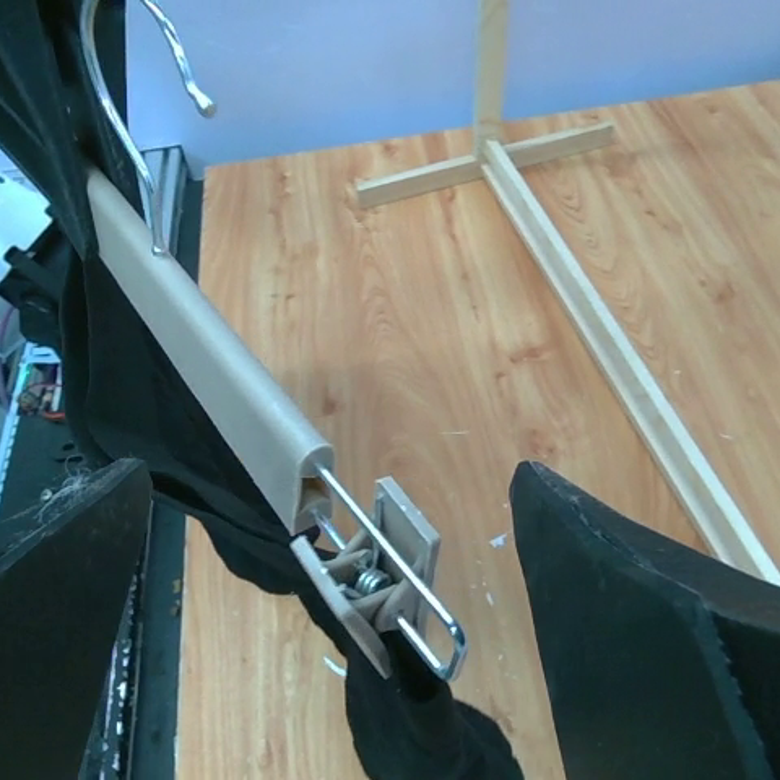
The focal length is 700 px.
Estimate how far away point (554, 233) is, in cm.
60.4
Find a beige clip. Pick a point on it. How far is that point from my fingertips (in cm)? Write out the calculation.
Where the fingertips would meet: pixel (329, 478), depth ≈ 14.9 cm
Beige clip: pixel (376, 577), depth ≈ 15.6 cm
Ahead = object depth − fingertip depth = 15.6 − 14.9 = 0.7 cm
Right of the fingertips ≈ 1.0 cm
Down from the fingertips ≈ 2.3 cm
Total distance = √(ahead² + right² + down²) = √(0.7² + 1.0² + 2.3²) = 2.6 cm
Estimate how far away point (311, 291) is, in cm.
64.8
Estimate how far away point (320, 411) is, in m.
0.57
